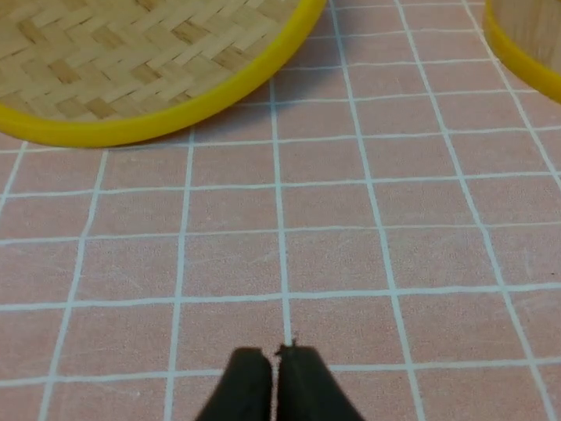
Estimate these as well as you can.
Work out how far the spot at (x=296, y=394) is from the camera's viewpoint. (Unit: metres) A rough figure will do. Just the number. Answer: 0.10
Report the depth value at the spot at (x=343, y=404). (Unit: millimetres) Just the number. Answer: 95
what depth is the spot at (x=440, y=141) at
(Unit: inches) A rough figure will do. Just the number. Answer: 15
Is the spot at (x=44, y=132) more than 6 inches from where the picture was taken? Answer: Yes.
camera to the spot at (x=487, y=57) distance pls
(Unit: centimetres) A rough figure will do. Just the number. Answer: 45
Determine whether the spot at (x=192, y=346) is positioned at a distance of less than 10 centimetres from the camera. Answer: No.
